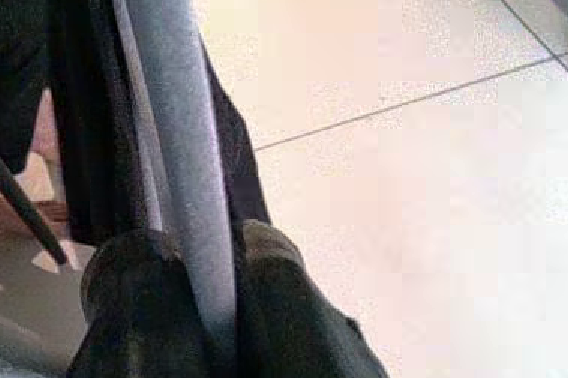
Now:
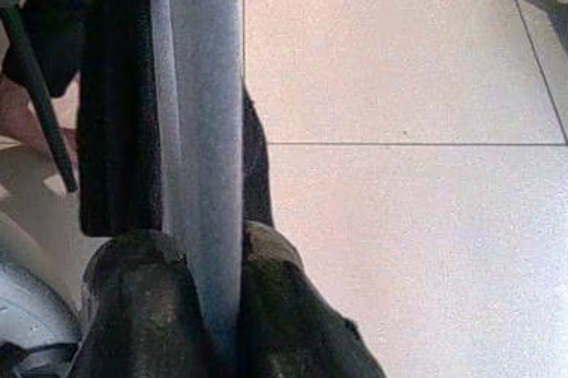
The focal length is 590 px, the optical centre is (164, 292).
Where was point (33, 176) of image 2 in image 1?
[20, 259]
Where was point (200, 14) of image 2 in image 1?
moved
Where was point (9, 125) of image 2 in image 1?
out of view
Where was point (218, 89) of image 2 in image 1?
moved
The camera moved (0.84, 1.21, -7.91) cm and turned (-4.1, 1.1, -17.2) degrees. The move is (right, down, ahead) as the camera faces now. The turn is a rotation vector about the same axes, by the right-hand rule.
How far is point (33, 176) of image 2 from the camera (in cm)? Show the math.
In image 1: (20, 259)
Lens distortion: small
With the camera's turn undone = (20, 259) rotated by (4.1, -1.1, 17.2) degrees = (30, 173)
Shift in x = 30 - 33 = -3 px, too small to triangulate
Depth by eye ≈ 113.4 cm
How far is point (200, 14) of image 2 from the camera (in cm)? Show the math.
In image 1: it moved, so can't triangulate
Depth by eye ≈ 5.8 cm
